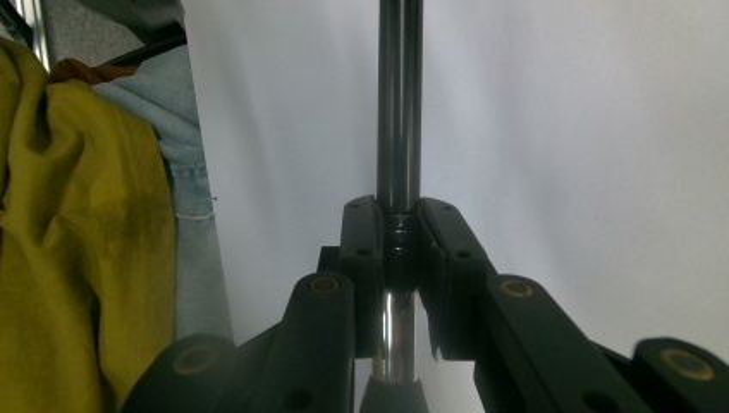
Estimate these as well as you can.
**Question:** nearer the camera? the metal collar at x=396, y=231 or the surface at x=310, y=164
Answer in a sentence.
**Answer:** Comparing the metal collar at x=396, y=231 and the surface at x=310, y=164, the smaller distance from the camera belongs to the metal collar at x=396, y=231.

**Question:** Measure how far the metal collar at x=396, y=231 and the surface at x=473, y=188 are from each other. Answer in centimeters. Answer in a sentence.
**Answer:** Going straight from the metal collar at x=396, y=231 to the surface at x=473, y=188 covers 9.3 centimeters.

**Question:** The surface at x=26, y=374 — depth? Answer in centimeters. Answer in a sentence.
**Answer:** The surface at x=26, y=374 has a depth from the camera of 21.6 centimeters.

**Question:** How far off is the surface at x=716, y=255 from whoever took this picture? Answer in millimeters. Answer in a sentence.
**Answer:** The z-distance from the camera to the surface at x=716, y=255 is 154 millimeters.

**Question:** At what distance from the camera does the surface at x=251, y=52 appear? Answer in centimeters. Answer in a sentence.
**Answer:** The surface at x=251, y=52 appears at a camera distance of 19.9 centimeters.

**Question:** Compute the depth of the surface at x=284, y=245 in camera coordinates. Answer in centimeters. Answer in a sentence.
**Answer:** From where the picture was taken, the surface at x=284, y=245 is about 19.0 centimeters away.

